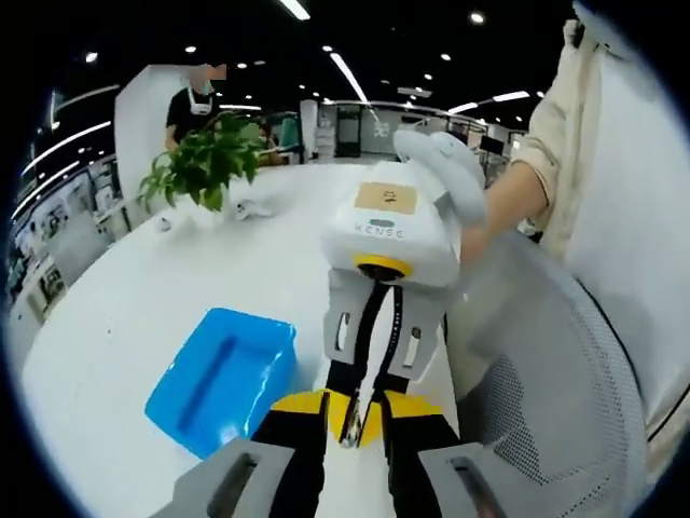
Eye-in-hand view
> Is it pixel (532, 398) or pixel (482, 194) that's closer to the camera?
pixel (482, 194)
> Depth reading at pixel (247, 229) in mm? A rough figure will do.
558 mm
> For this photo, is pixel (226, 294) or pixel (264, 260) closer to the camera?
pixel (226, 294)
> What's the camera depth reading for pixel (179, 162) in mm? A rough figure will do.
374 mm
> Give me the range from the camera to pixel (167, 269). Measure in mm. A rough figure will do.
395 mm
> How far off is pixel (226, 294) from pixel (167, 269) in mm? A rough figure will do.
232 mm
